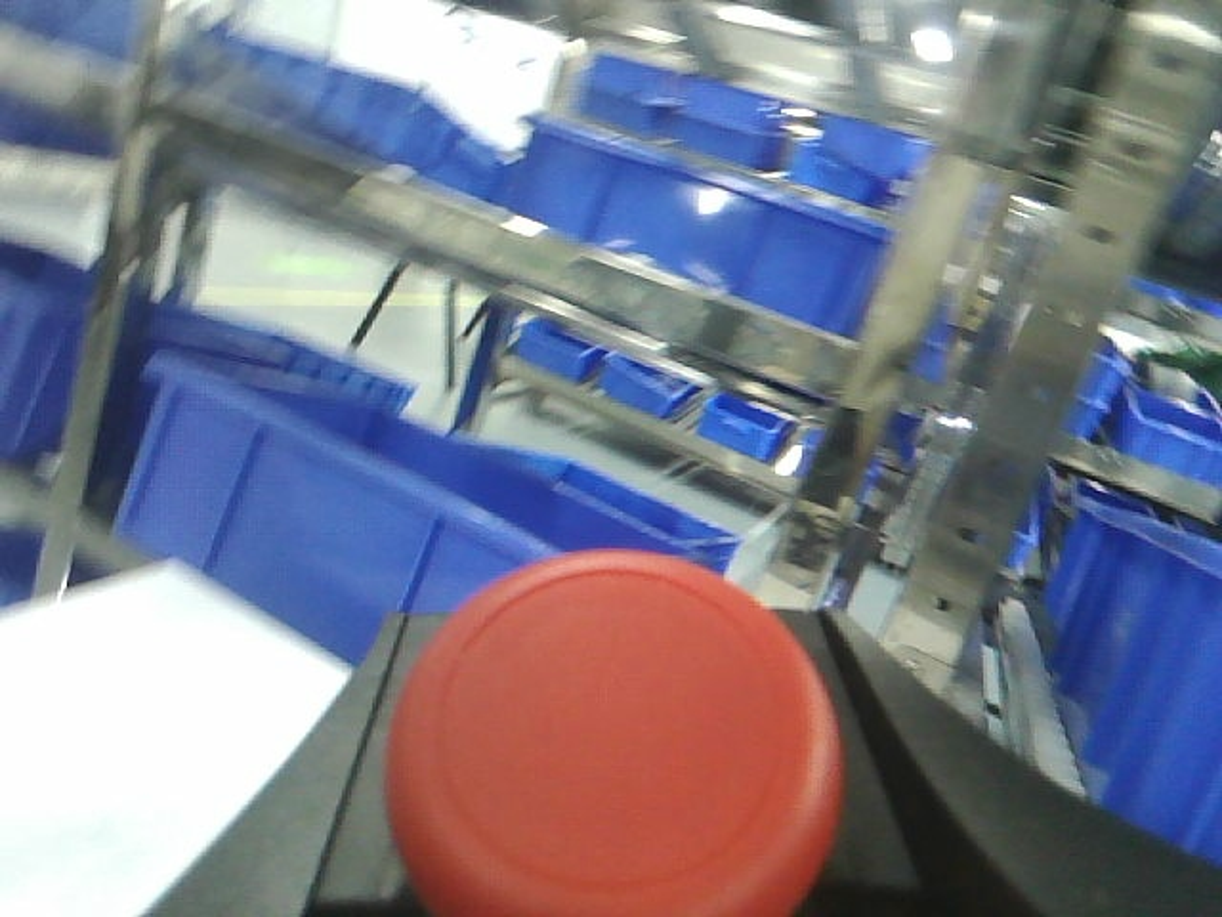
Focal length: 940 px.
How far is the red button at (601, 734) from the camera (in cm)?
7.4
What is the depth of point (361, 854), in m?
0.075
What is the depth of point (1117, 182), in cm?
55.5
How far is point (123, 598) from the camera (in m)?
0.686
